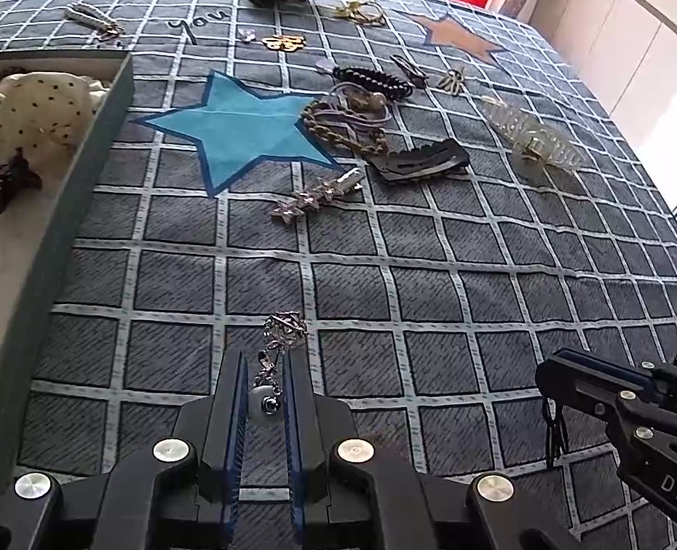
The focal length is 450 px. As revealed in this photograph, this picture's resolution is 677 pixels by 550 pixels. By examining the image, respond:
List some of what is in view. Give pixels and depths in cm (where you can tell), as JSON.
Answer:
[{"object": "box", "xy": [58, 217], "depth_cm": 17.1}, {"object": "silver chain", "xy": [278, 355]}, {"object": "checked cloth", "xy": [408, 304], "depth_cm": 23.0}]

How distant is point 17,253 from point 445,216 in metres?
0.25

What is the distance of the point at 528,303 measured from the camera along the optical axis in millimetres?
253

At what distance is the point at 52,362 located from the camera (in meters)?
0.16

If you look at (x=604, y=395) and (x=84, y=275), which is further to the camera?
(x=84, y=275)

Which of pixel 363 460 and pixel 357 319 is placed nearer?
pixel 363 460

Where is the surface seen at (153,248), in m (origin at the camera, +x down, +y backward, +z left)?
(-0.013, -0.210, 0.092)

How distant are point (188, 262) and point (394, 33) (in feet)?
1.20

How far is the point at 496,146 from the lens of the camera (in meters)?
0.34

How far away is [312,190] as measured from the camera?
0.25 meters

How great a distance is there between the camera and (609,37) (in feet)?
4.61

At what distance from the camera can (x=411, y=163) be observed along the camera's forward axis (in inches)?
11.55

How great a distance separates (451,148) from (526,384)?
6.75 inches

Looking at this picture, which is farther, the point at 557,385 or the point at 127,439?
the point at 557,385

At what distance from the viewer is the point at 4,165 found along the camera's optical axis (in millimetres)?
193

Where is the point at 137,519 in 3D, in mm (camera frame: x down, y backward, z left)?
(40, -59, 30)

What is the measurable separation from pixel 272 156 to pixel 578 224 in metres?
0.24

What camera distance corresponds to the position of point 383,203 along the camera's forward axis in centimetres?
26.9
